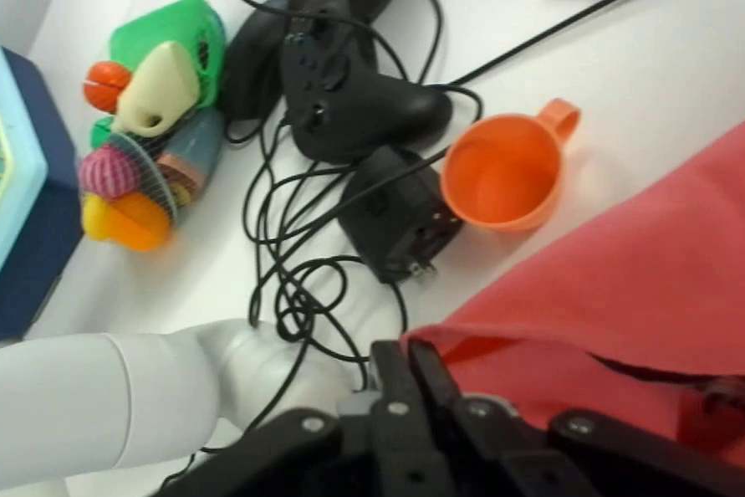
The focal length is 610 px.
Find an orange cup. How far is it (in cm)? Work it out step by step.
Position in the image: (502, 176)
Endpoints: (490, 228), (518, 115)
Size in pixels = sqrt((518 - 490)^2 + (228 - 115)^2) = 116 px
Real size: about 5.9 cm
Distance from the camera = focal length * real size / size in pixels = 610 * 5.9 / 116 = 31.0 cm
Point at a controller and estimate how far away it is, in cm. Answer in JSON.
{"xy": [360, 110], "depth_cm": 38.3}
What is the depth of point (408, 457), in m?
0.103
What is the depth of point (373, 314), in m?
0.402
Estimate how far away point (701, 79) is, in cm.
29.1
